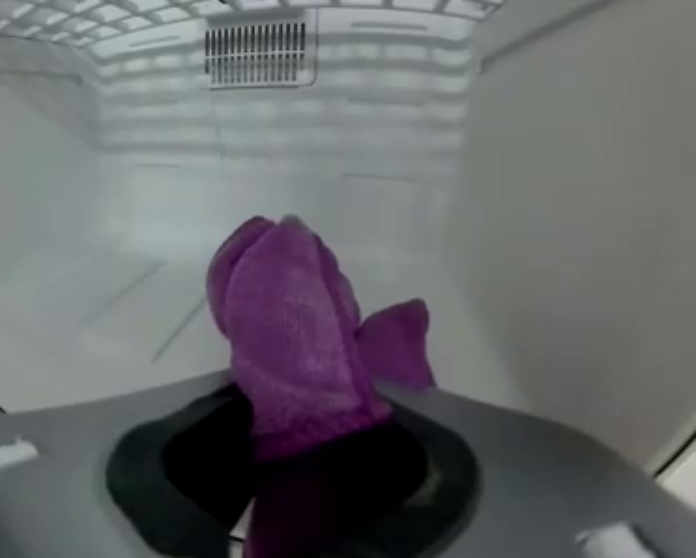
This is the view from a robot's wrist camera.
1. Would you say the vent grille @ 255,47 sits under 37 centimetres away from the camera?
Yes.
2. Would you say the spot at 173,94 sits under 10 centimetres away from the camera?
No.
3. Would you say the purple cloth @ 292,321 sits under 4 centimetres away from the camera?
No.
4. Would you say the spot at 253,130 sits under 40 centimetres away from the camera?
Yes.
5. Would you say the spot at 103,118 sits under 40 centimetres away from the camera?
Yes.
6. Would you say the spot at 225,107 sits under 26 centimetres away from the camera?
Yes.
